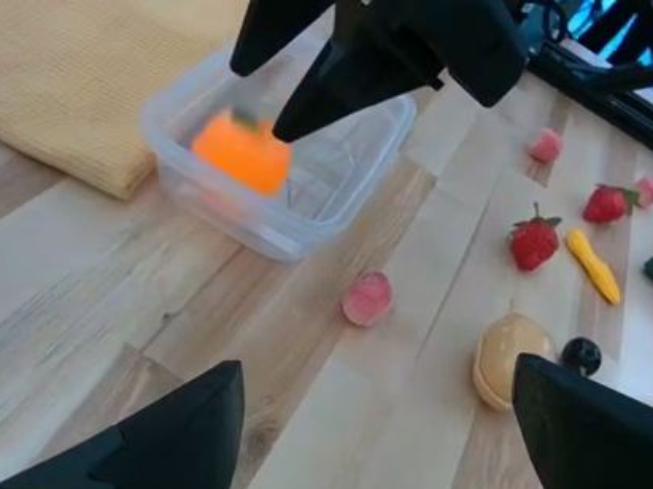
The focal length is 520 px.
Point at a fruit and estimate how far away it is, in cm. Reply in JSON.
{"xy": [240, 154], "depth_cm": 27.3}
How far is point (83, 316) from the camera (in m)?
0.242
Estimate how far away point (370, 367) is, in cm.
28.4
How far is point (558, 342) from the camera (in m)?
0.351
